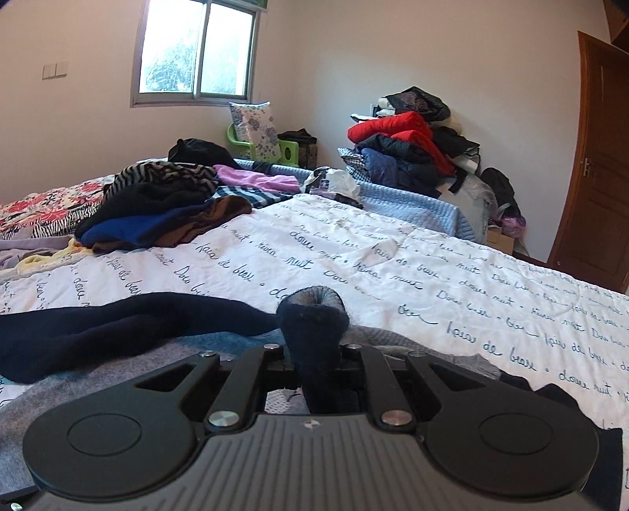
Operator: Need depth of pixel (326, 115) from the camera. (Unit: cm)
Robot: The camera is 255.6 centimetres from pixel (326, 115).
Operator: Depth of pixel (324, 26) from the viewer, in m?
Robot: Depth: 2.186 metres.
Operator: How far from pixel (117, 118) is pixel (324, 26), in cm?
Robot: 207.5 centimetres or so.
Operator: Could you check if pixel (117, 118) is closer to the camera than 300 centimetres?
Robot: Yes
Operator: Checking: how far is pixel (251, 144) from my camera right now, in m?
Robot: About 1.951 metres from the camera.
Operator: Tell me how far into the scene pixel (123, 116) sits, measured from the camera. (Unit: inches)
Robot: I'd estimate 58.8 inches.
